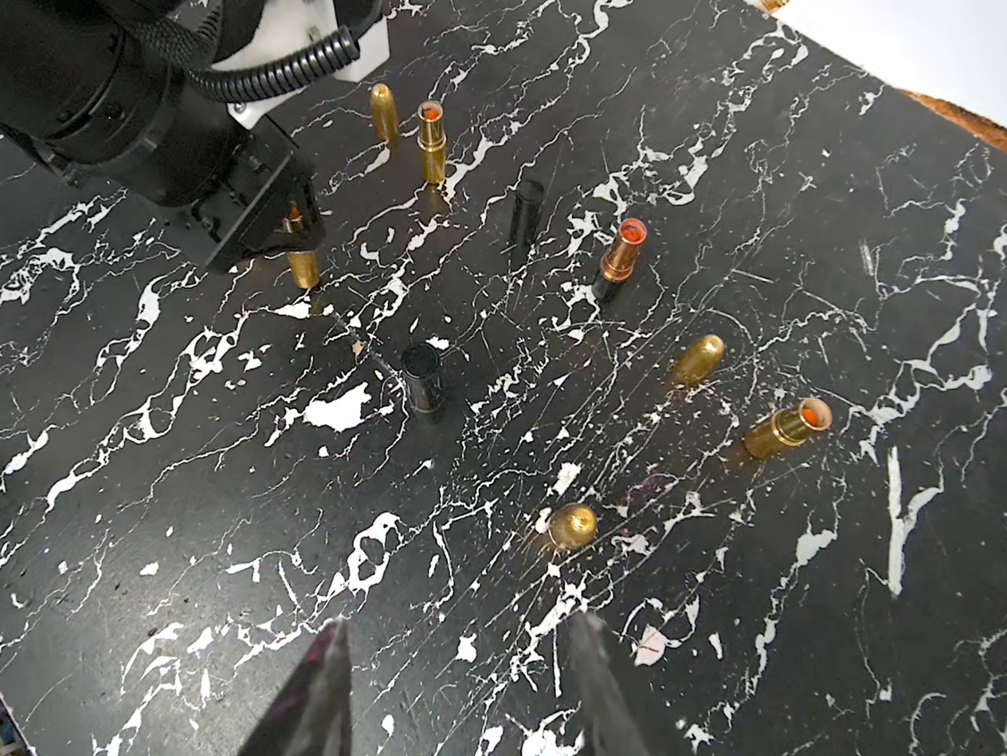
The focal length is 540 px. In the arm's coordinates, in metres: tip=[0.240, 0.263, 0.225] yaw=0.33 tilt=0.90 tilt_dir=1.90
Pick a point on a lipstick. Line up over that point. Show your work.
Lipstick: pixel (303, 265)
Spot straight below the gripper: (467, 622)
Offset right in the image ≈ -0.106 m
Offset up in the image ≈ 0.190 m
Image right, in the arm's axes = (cos(yaw), sin(yaw)) = (cos(0.33), sin(0.33)) = (0.946, 0.324)
Image up, in the arm's axes = (-sin(yaw), cos(yaw)) = (-0.324, 0.946)
Move = offset right × image right + offset up × image up = -0.106 × (0.946, 0.324) + 0.190 × (-0.324, 0.946) = (-0.162, 0.145) m
New position = tip + move = (0.240, 0.263) + (-0.162, 0.145) = (0.078, 0.408) m
Length of the move = √((-0.162)² + 0.145²) = 0.217 m
Lined up to begin with (within 0.02 m)? 0.217 ≥ 0.02, so no
